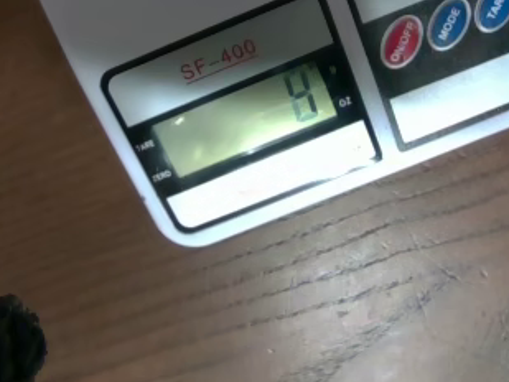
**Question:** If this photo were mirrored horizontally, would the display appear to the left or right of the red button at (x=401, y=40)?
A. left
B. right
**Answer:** B

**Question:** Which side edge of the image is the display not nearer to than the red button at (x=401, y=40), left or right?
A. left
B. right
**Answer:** B

